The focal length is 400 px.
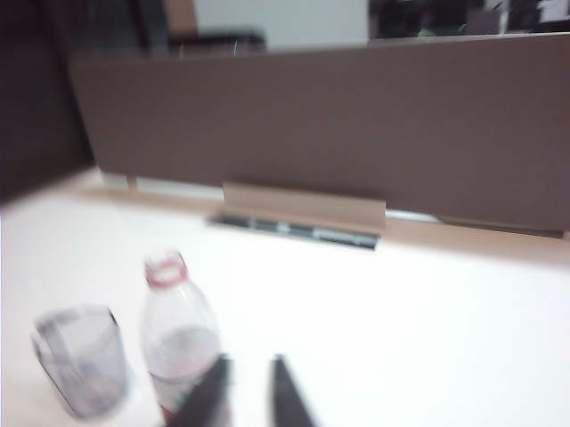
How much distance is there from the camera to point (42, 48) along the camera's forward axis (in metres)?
1.17

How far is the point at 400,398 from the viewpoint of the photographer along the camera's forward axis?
44.7 cm

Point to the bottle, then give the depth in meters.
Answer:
(177, 337), 0.326 meters

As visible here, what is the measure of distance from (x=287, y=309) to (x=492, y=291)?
305 mm

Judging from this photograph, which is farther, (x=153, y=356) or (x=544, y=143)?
(x=544, y=143)

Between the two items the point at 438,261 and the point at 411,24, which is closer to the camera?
the point at 438,261

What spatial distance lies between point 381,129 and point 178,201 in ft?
1.66

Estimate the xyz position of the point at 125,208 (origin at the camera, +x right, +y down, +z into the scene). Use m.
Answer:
(-0.385, -0.008, 0.947)

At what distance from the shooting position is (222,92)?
2.724ft

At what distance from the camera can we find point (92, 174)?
1.17 m

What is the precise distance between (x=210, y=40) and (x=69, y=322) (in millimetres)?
1479

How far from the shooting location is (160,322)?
12.82 inches

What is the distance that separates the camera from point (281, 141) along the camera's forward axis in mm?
830

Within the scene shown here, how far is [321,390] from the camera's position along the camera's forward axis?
463mm

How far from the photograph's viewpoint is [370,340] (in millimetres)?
529

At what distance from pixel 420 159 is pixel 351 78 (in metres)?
0.19

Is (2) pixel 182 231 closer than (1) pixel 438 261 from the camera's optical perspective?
No

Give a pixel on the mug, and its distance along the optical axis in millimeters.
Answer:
(79, 356), 392 millimeters

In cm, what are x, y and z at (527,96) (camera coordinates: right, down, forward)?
(36.5, -17.8, 62.5)
